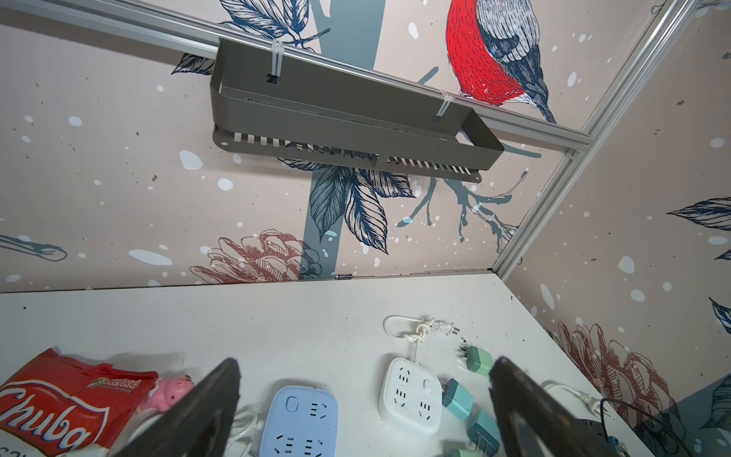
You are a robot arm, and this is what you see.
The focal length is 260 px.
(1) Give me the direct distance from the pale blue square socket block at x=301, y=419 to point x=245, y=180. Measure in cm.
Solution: About 37.0 cm, straight-line.
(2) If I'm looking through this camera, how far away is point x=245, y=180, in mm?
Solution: About 470 mm from the camera.
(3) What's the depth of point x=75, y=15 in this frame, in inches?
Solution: Maybe 10.6 in.
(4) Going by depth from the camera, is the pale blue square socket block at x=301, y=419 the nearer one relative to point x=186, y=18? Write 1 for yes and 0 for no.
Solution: 0
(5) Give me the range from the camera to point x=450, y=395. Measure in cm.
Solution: I'd say 44.4 cm.
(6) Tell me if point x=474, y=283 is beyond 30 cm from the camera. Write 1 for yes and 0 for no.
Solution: 1
